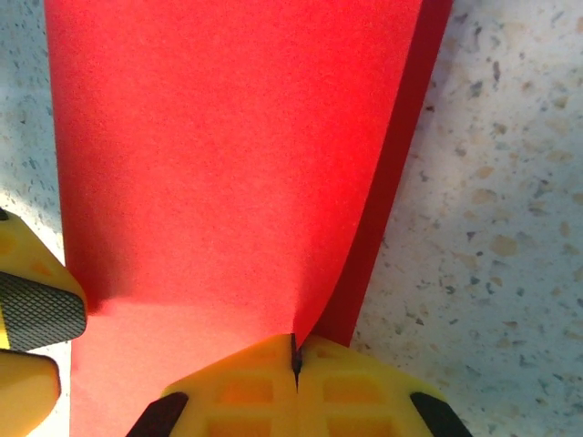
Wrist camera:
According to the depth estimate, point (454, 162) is 6.9 cm from the camera.
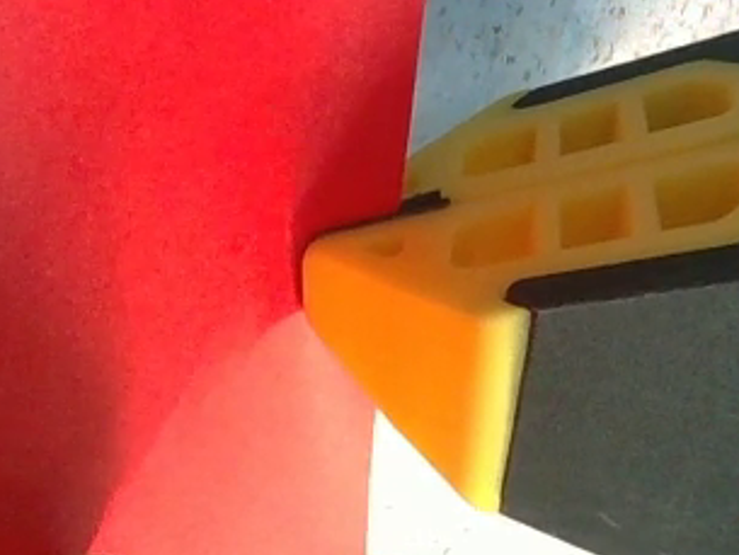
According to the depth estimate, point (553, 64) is 19.3 cm from the camera.
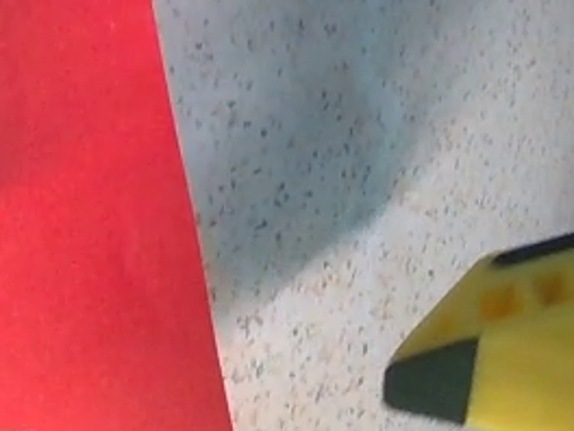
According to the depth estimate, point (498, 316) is 20.4 cm from the camera.
